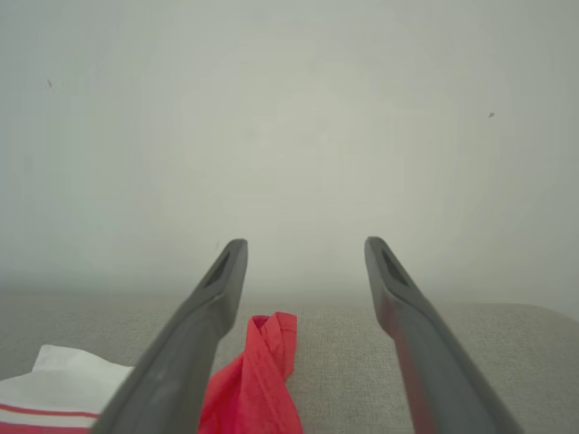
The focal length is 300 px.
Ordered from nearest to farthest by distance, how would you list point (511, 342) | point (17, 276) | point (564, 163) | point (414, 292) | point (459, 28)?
point (414, 292)
point (511, 342)
point (459, 28)
point (564, 163)
point (17, 276)

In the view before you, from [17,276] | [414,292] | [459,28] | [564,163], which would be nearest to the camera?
[414,292]

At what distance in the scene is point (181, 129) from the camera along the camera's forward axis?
426mm

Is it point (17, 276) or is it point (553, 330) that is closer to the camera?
point (553, 330)

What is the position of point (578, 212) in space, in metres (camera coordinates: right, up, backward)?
(0.440, 0.009, -0.398)

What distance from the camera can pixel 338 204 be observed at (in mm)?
440

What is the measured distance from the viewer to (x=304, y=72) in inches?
14.99

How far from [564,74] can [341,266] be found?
1.298 feet

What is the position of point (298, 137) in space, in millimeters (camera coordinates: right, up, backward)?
(13, 109, -411)

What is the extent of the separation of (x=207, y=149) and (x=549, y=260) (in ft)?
1.863

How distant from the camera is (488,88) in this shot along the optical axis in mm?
358

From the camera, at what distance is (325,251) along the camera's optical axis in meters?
0.473

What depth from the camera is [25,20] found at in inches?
15.65

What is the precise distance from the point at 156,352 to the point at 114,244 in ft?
1.697

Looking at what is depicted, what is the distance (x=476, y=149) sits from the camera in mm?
387

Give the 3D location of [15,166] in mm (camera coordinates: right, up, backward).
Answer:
(-419, 77, -478)

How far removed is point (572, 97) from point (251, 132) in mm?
425

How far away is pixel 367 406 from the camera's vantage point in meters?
0.224

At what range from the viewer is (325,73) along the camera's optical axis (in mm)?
378

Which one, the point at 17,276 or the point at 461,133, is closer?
the point at 461,133

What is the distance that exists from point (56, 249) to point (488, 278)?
74.5cm

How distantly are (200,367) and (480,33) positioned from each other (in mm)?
447
